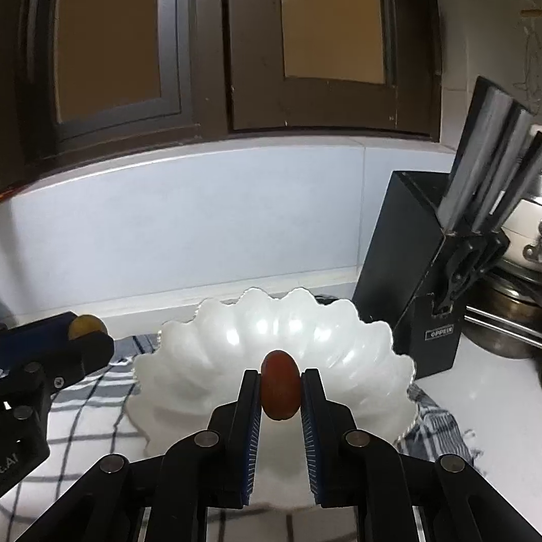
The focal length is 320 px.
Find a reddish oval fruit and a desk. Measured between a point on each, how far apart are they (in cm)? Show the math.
Reddish oval fruit: pixel (281, 384), depth: about 11.7 cm
Desk: pixel (496, 402), depth: about 30.7 cm
Gap across the image: about 28.5 cm
Depth gap = 30.7 - 11.7 = 19.0 cm
Straight-line distance = sqrt(gap across the image^2 + depth gap^2) = sqrt(28.5^2 + 19.0^2) = 34.3 cm
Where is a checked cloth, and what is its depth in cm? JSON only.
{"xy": [82, 413], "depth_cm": 31.4}
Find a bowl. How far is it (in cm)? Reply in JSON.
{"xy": [194, 351], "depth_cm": 36.7}
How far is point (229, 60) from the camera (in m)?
0.346
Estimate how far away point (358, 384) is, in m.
0.331
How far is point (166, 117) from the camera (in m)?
0.431
